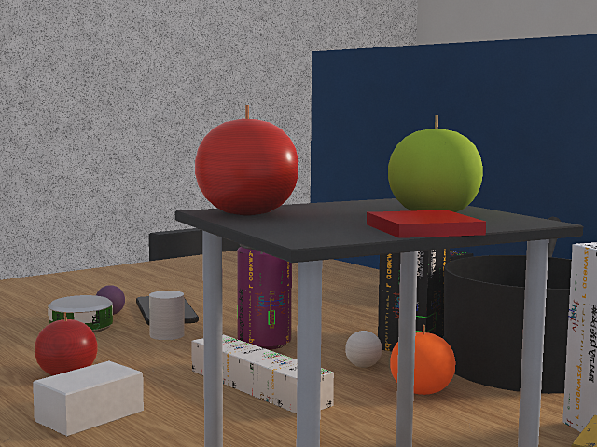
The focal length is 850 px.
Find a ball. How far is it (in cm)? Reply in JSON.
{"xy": [363, 348], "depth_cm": 97.4}
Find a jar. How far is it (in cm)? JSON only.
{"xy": [263, 299], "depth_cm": 104.7}
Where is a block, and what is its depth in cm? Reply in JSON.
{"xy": [88, 398], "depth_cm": 79.6}
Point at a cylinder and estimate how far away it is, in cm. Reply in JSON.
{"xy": [166, 315], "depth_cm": 109.8}
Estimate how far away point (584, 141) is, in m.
1.351
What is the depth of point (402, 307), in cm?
74.6
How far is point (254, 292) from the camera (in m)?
1.048
